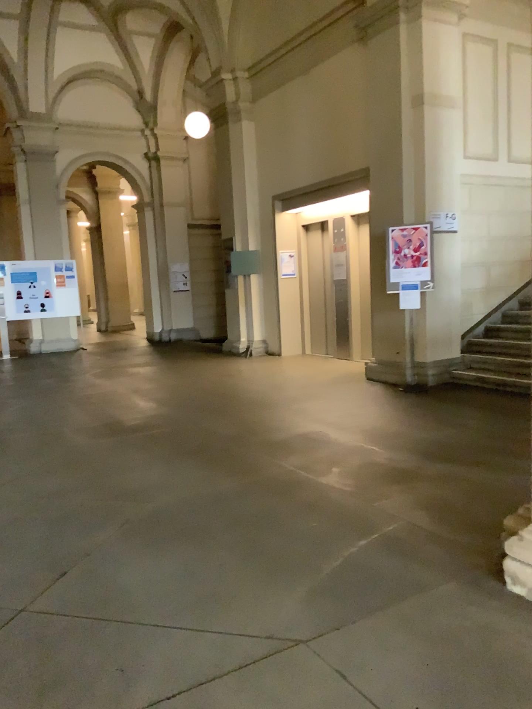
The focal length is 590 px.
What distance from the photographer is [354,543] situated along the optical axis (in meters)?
2.80

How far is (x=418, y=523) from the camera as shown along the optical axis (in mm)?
2971

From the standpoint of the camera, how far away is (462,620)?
213 cm

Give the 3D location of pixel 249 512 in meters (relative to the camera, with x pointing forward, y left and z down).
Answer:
(3.23, 0.08, 0.91)

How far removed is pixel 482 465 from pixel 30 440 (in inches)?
139

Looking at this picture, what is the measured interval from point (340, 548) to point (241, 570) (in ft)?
1.61

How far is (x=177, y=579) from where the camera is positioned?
99.8 inches

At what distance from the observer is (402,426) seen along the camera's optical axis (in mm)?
4789

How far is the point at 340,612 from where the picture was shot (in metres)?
2.23

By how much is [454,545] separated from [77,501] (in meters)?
2.15

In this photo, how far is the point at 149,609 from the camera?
2.31 metres

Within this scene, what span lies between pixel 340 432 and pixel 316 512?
5.20 ft

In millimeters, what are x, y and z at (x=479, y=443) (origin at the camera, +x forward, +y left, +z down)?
(4223, -1539, 692)

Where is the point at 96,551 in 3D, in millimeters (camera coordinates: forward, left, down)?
(2832, 808, 984)

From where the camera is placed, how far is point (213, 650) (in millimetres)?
2039

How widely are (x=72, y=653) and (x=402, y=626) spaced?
1166 millimetres

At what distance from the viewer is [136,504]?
3.42 metres
